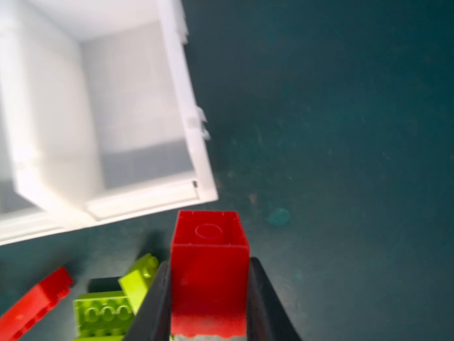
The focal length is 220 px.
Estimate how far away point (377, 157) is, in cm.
19.9
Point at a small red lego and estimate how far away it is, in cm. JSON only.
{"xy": [45, 295], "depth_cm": 20.2}
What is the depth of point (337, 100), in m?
0.203
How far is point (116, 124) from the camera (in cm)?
22.0
